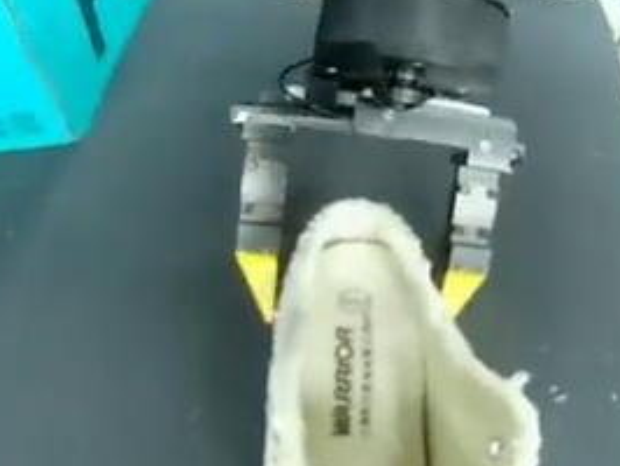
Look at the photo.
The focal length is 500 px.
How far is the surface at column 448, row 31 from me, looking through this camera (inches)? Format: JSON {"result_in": 6.5}
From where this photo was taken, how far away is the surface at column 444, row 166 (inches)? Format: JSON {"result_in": 12.1}
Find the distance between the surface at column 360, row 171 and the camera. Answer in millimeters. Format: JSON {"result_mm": 300}
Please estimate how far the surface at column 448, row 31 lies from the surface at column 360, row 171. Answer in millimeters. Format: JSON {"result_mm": 141}
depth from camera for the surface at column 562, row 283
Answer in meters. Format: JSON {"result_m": 0.278}
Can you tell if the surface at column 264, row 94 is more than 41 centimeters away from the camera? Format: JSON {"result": false}
